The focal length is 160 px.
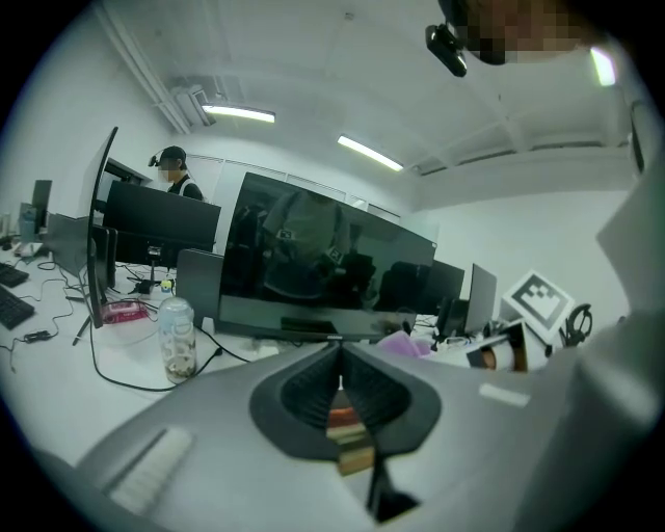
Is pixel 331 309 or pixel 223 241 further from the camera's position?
pixel 223 241

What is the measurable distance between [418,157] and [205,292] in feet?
13.04

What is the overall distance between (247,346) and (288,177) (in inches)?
118.20

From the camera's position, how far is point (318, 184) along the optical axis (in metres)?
2.83

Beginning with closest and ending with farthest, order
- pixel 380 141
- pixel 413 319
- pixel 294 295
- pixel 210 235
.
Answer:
pixel 294 295, pixel 413 319, pixel 210 235, pixel 380 141

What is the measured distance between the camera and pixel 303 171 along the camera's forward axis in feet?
8.93

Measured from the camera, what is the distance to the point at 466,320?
0.65 meters

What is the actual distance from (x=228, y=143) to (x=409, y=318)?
3.82 meters

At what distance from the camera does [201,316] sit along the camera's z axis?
0.39 m

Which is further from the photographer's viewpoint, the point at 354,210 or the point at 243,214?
the point at 354,210

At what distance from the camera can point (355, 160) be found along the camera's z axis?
3.00m

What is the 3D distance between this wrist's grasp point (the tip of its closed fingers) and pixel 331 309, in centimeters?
30.5

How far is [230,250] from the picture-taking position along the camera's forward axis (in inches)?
12.02

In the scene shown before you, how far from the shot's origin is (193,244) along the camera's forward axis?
26.91 inches

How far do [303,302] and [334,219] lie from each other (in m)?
0.22

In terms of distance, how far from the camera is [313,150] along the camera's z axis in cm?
271.5

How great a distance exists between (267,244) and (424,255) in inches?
19.33

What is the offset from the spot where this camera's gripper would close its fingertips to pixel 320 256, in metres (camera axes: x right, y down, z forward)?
(-0.045, -0.075, 0.266)

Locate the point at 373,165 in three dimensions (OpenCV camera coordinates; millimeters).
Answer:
(847, -2233, 3127)

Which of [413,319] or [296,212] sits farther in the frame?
[413,319]

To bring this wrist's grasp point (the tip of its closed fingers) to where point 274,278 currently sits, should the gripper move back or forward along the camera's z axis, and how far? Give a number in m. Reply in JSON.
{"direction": "forward", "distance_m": 0.236}

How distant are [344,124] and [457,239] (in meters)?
2.99

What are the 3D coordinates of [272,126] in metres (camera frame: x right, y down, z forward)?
(-1.257, -2.778, 2.399)

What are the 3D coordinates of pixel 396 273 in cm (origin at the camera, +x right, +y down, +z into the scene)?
(18.8, 2.7, 46.7)

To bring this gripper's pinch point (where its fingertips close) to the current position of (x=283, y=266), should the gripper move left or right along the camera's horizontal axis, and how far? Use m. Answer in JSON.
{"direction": "left", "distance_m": 0.129}

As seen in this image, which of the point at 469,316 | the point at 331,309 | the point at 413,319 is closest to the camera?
the point at 331,309

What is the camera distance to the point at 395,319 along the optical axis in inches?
19.61
